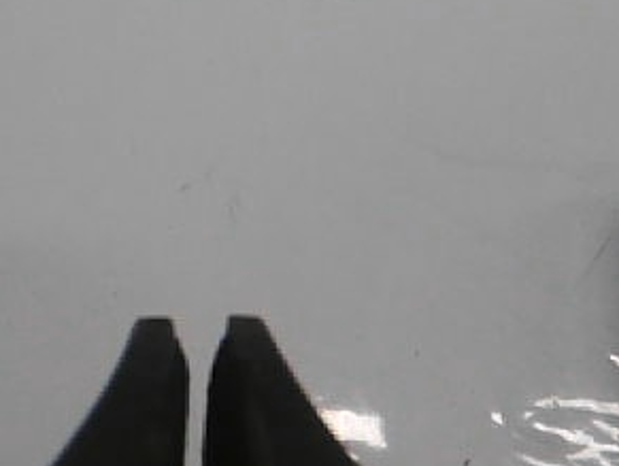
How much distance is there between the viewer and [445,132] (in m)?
0.298

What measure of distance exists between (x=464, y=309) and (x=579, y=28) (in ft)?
0.285

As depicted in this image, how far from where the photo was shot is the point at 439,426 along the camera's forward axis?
0.290 m

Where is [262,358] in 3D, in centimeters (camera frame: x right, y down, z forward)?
(-0.5, 1.2, 10.5)

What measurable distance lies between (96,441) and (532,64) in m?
0.239

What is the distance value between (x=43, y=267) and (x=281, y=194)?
6.8 centimetres

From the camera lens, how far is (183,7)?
0.295 meters

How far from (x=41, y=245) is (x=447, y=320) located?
112 millimetres

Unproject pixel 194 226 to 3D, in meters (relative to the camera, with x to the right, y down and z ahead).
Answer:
(-0.032, -0.002, 0.289)

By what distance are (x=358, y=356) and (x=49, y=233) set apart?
0.090m

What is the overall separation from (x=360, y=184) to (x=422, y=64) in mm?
39

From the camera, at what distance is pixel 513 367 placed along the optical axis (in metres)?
0.293

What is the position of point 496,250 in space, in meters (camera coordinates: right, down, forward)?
(0.051, 0.004, 0.296)

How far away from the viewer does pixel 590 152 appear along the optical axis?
0.302 metres

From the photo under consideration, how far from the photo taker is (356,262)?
292mm

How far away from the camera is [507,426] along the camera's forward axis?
0.292 m

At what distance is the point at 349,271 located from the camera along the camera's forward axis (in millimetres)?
292

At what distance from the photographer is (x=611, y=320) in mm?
298
